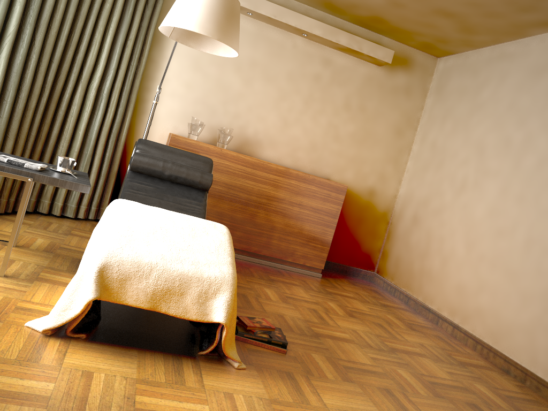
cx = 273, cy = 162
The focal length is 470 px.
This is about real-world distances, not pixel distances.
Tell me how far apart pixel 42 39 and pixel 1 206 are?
1.19 metres

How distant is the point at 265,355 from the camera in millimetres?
2260

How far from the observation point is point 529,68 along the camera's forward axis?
3.75 meters

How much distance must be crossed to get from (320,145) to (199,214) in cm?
195

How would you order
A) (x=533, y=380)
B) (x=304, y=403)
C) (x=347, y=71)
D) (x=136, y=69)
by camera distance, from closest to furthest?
(x=304, y=403)
(x=533, y=380)
(x=136, y=69)
(x=347, y=71)

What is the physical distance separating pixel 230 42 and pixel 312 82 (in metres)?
2.32

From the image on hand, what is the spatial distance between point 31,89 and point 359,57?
2.98 metres

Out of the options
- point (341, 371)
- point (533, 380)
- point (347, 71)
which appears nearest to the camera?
point (341, 371)

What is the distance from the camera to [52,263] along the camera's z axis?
2656mm

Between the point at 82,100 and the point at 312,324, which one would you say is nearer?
the point at 312,324

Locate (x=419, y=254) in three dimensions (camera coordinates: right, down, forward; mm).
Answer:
(1353, 852, 4403)

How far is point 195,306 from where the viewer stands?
194 centimetres

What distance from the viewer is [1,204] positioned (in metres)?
3.30

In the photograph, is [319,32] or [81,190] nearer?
[81,190]

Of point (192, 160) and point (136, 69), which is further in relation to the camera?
point (136, 69)

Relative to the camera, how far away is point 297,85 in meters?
4.66

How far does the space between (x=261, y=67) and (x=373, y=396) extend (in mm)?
3161

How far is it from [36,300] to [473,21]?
367cm

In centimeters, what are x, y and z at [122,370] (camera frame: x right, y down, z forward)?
(-56, 77, 175)

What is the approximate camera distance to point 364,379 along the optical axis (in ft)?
7.65

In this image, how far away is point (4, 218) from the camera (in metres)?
3.26

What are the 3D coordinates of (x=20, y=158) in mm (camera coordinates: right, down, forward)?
(-1419, -27, 2641)

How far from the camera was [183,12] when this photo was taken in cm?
240
